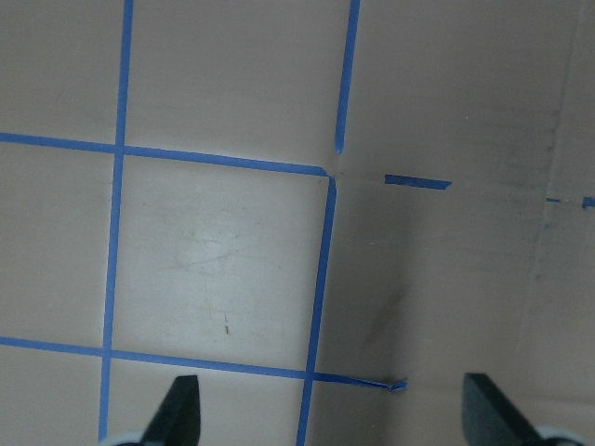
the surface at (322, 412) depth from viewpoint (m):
0.51
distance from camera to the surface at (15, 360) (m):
0.51
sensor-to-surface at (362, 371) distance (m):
0.50
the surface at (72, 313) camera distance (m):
0.50
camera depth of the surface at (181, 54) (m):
0.46
